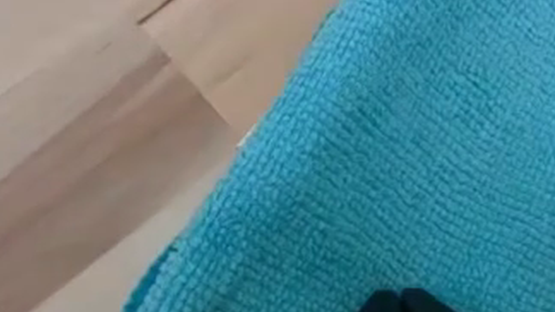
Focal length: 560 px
[request] What's the distance to pixel [31, 88] from the camera position?
Options: 132 millimetres | 62 millimetres | 29 millimetres | 281 millimetres
[reply] 132 millimetres
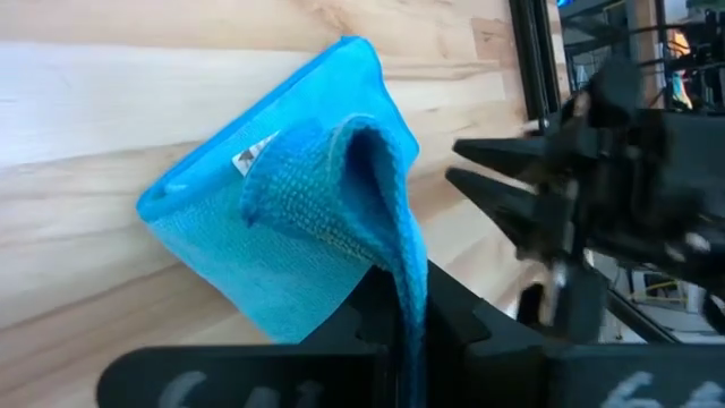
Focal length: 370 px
[request] What's the distance to pixel [513, 240] from the camera position?
Options: 250 millimetres | 394 millimetres | 620 millimetres
[reply] 250 millimetres
